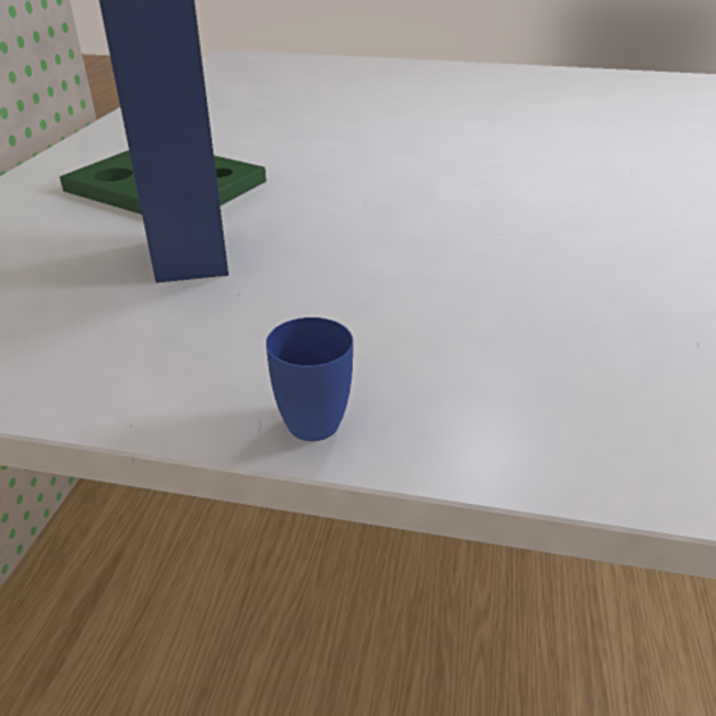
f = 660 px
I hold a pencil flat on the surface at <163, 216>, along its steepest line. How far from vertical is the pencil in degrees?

0

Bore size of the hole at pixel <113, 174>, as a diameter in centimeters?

4.1

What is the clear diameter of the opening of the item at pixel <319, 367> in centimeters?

4.8

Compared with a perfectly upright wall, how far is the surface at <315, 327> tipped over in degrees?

1

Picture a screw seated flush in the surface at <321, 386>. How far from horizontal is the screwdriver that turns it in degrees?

2

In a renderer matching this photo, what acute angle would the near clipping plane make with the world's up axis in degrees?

36

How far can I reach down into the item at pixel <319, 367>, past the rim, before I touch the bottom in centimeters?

6.0

